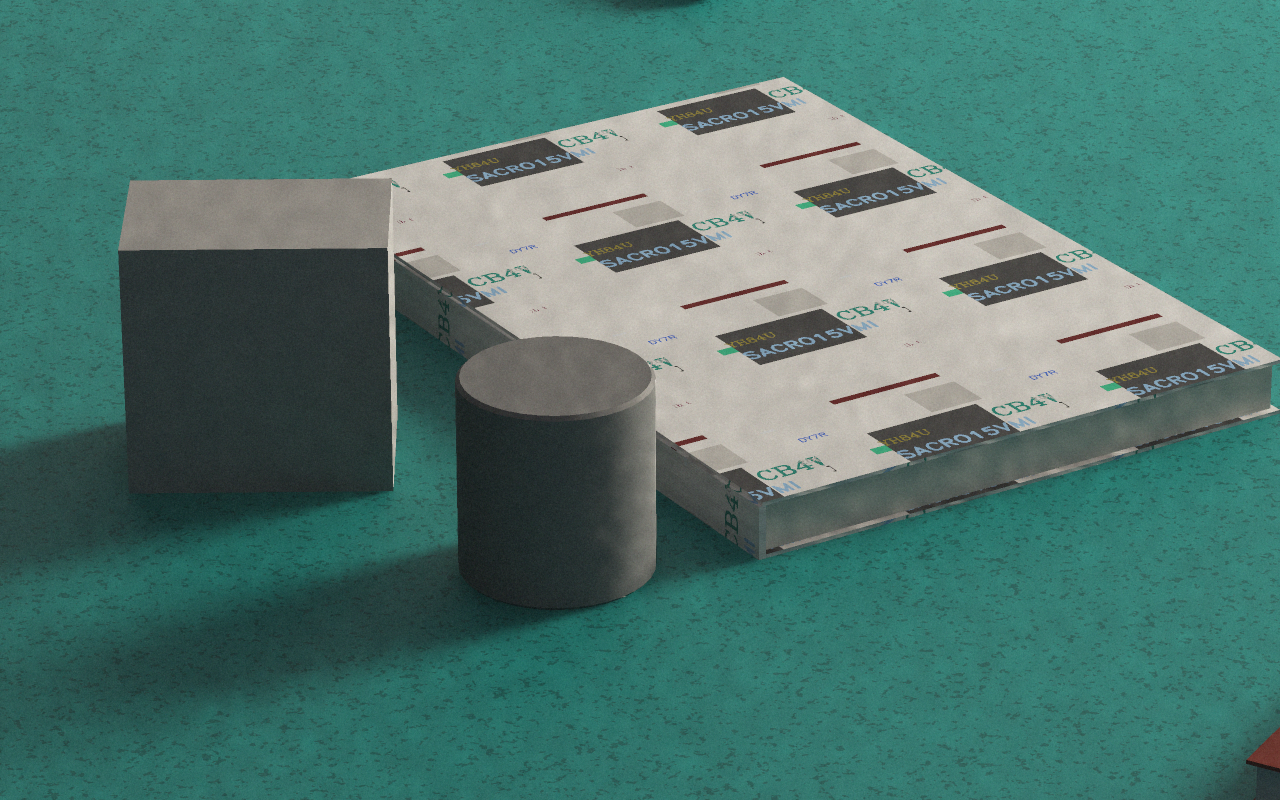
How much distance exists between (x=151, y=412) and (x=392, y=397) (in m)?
0.059

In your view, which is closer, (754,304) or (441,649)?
(441,649)

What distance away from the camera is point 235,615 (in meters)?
1.319

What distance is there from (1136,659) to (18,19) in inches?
19.98

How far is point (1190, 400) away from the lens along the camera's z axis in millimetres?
1404

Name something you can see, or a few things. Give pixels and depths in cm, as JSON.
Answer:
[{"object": "cylinder", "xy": [556, 472], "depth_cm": 130.5}, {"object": "book", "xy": [812, 311], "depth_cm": 144.0}]

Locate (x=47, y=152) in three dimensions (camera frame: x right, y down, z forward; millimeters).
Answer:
(-165, -69, 1578)

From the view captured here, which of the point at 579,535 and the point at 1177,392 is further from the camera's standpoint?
the point at 1177,392

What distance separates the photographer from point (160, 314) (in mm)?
1359

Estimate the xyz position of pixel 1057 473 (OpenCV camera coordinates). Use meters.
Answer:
(0.102, 0.018, 1.386)

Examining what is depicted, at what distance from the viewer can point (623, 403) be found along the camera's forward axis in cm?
130.6

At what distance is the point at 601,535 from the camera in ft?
4.314

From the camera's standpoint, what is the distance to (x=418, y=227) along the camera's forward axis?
4.890 feet

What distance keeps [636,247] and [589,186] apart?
0.142ft

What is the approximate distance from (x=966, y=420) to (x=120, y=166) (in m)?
0.300

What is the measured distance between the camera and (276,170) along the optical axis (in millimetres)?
1566

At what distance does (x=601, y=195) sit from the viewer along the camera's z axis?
4.954 feet
